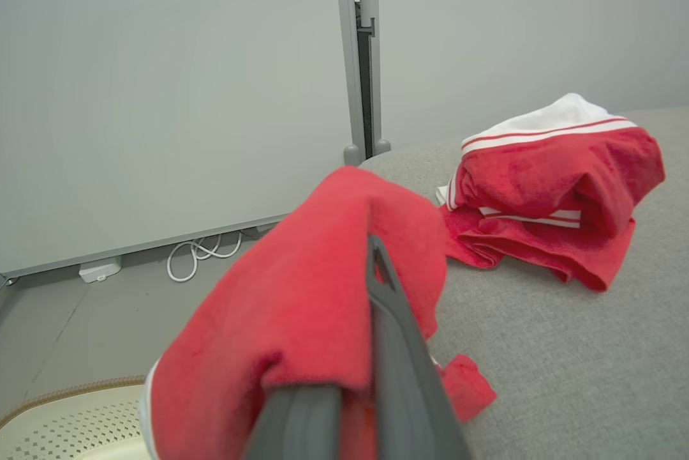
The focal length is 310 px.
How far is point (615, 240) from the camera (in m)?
0.246
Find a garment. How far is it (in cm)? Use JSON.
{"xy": [549, 198], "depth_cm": 21.6}
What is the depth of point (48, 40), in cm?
50.6
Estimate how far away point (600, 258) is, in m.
0.234
